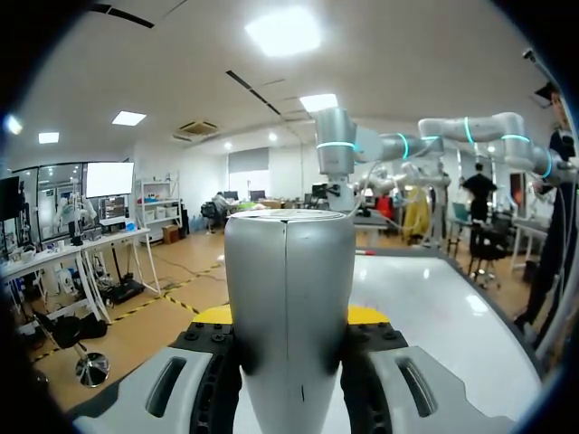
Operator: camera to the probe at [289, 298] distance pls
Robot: ~0.06 m
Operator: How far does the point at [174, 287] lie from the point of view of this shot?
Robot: ~1.85 m
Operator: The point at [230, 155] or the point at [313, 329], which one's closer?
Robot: the point at [313, 329]
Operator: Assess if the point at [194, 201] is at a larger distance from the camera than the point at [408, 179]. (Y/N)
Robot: Y
